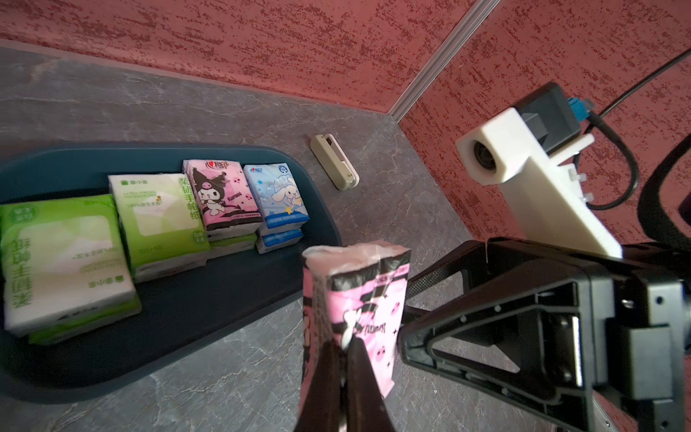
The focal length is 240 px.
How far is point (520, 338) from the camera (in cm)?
11.9
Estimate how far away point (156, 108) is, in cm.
30.7
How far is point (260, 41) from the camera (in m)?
0.409
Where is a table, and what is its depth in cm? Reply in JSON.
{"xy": [392, 210], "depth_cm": 48.5}
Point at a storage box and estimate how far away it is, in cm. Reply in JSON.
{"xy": [209, 295], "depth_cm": 23.3}
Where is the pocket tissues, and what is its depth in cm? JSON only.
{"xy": [224, 194], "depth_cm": 23.4}
